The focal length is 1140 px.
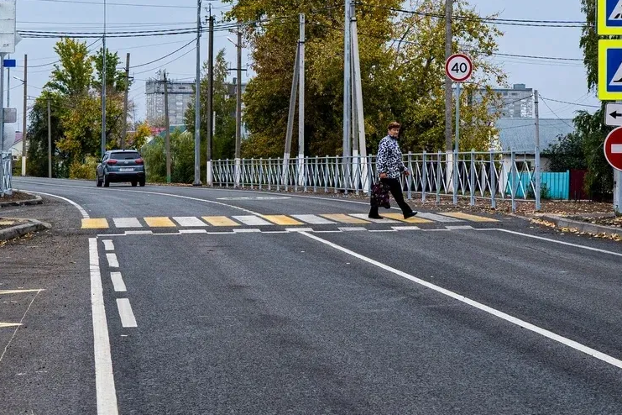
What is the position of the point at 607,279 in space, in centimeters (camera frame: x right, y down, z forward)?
(312, 75, 1207)

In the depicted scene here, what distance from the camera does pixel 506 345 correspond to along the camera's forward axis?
8.16m

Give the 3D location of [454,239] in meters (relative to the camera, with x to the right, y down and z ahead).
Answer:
(2.10, 0.47, 16.74)

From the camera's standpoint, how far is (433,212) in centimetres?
2408

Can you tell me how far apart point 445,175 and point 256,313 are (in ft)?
62.7

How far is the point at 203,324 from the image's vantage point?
904 centimetres

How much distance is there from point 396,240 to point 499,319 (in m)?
7.31

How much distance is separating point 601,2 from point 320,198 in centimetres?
1411

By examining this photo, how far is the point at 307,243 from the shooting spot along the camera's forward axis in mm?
16260

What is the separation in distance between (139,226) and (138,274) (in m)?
7.55

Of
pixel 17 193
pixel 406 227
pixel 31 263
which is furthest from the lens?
pixel 17 193

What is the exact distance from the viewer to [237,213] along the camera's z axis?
76.1 feet

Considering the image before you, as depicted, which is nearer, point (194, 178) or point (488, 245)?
point (488, 245)

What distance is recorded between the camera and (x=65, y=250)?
15735 mm

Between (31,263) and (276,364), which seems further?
(31,263)

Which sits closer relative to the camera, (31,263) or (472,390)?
(472,390)

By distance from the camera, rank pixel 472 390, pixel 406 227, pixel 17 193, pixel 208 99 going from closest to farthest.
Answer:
pixel 472 390, pixel 406 227, pixel 17 193, pixel 208 99

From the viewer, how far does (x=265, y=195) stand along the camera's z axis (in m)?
34.5

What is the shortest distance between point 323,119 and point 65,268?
4246 cm

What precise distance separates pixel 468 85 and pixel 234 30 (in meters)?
12.3

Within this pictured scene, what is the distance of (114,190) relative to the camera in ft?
143

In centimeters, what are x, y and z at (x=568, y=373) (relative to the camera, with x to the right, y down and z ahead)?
(162, 104, 720)

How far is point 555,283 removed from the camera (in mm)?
11659
